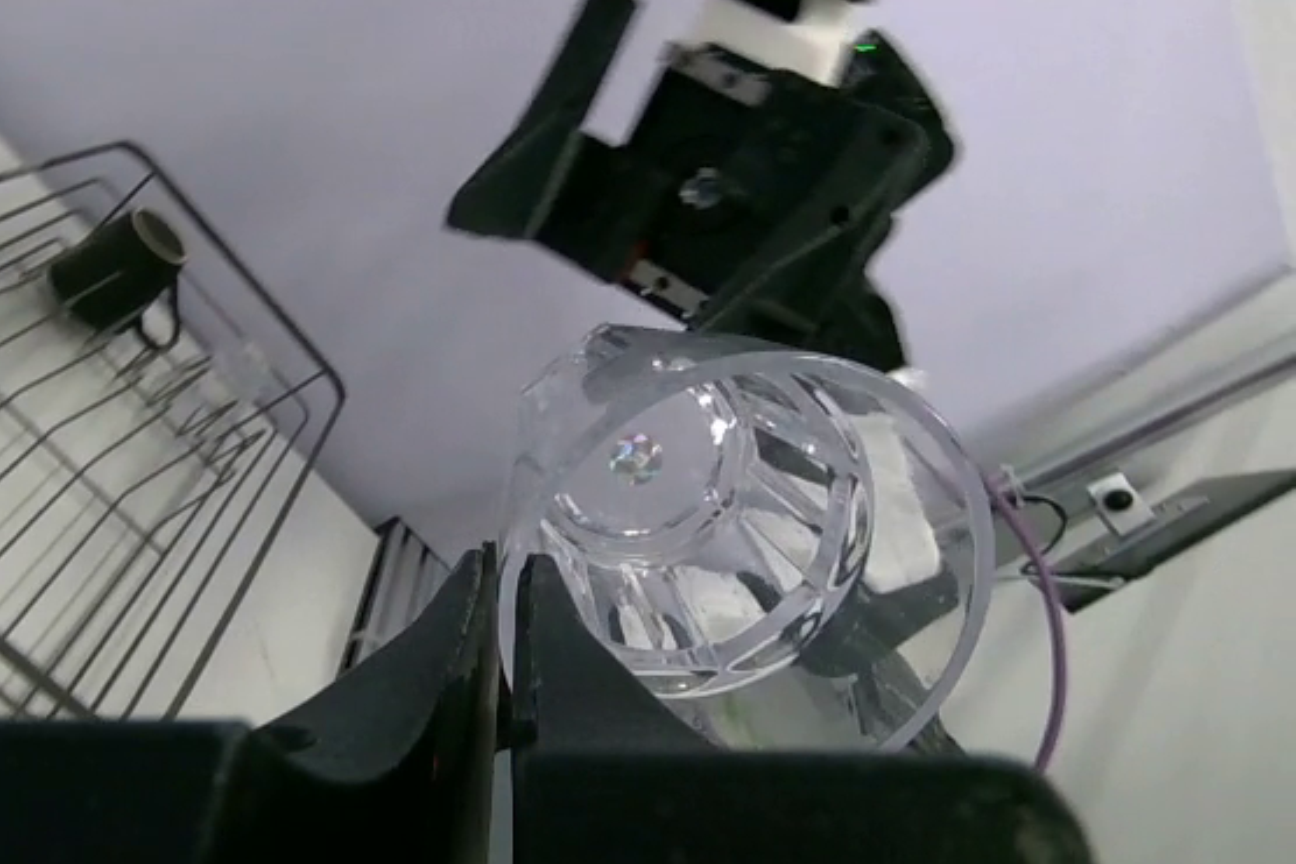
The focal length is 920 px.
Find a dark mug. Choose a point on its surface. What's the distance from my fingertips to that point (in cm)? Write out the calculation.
Where the fingertips would meet: at (510, 568), depth ≈ 14.9 cm
Dark mug: at (127, 261), depth ≈ 63.5 cm
Ahead = object depth − fingertip depth = 63.5 − 14.9 = 48.6 cm
Right of the fingertips ≈ -28.8 cm
Down from the fingertips ≈ -15.6 cm
Total distance = √(ahead² + right² + down²) = √(48.6² + (-28.8)² + (-15.6)²) = 58.6 cm
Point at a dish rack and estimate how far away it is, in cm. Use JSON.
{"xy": [50, 501], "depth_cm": 57.4}
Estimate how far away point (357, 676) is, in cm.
9.3
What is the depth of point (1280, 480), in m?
0.72
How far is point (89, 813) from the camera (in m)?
0.03
